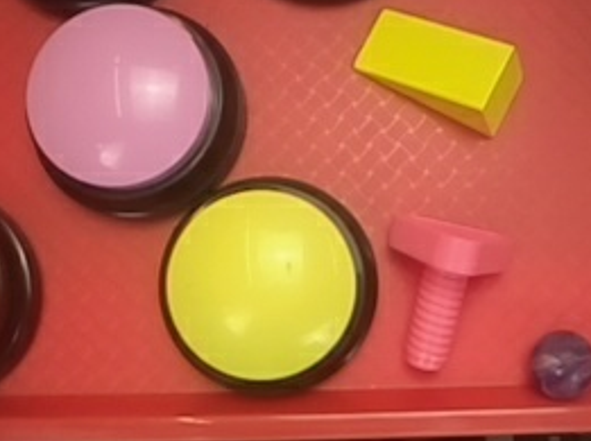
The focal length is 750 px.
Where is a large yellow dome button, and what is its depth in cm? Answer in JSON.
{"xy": [268, 286], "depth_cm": 27.6}
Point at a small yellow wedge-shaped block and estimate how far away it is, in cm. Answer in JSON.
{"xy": [442, 68], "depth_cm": 29.4}
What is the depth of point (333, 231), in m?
0.278
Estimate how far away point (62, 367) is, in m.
0.311
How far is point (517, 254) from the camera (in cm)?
30.7
